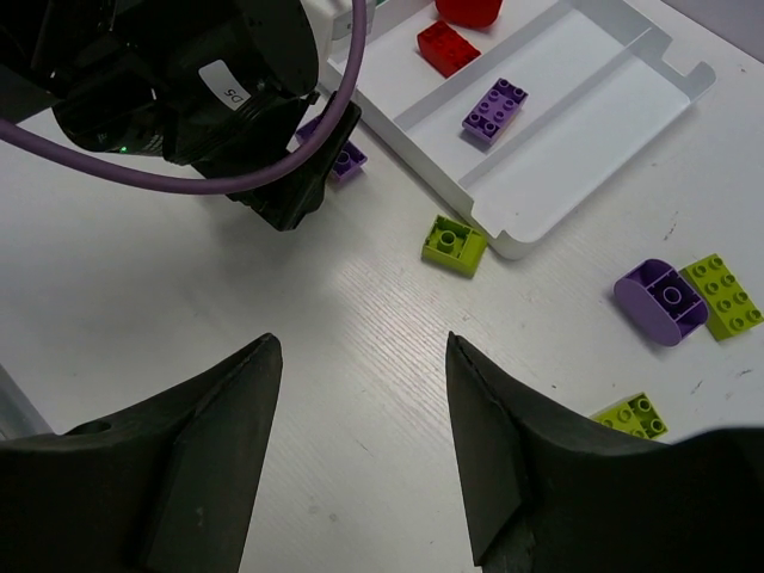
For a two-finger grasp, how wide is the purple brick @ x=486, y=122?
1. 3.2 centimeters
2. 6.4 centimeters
1
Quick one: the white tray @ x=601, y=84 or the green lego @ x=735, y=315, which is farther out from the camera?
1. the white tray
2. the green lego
1
